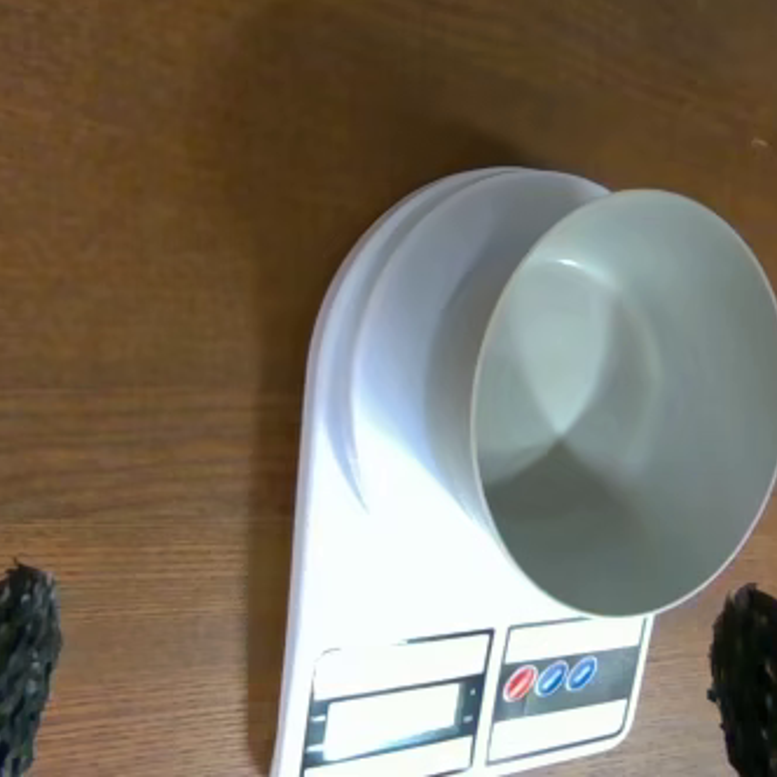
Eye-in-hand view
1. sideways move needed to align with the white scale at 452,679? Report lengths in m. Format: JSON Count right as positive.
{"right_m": 0.019}
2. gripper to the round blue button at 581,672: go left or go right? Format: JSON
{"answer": "right"}
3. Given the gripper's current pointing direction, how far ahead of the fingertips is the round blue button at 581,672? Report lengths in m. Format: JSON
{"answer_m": 0.139}
